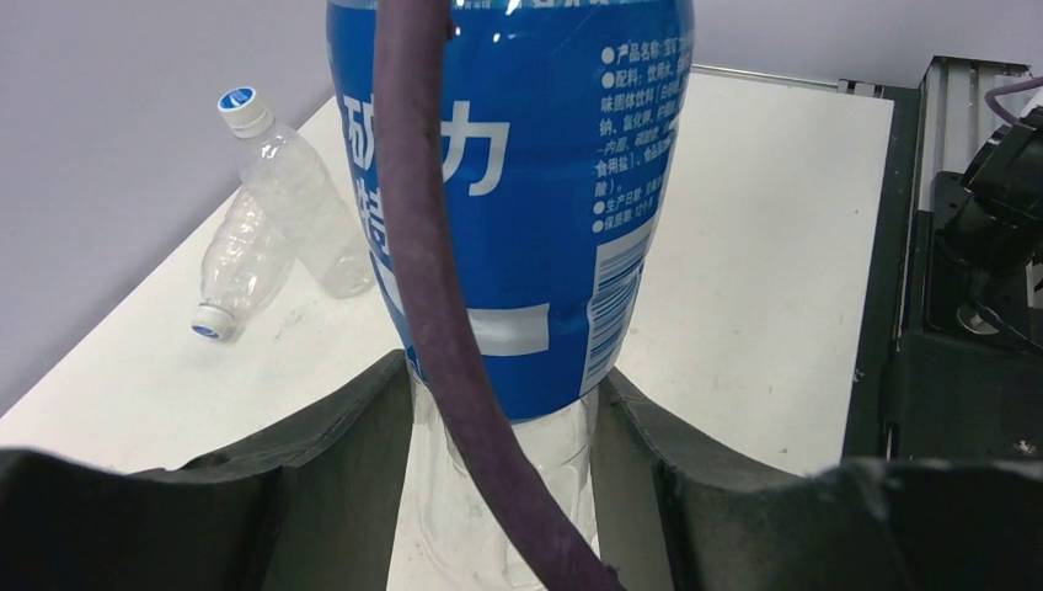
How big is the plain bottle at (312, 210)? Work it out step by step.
Physical size ≈ 21.6 cm
Edges: (225, 94), (369, 287)
Size in the image = sqrt((369 - 225)^2 + (287 - 94)^2) = 241 px
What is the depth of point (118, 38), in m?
0.511
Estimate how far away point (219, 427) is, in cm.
46.9
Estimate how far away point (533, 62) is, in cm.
6.5
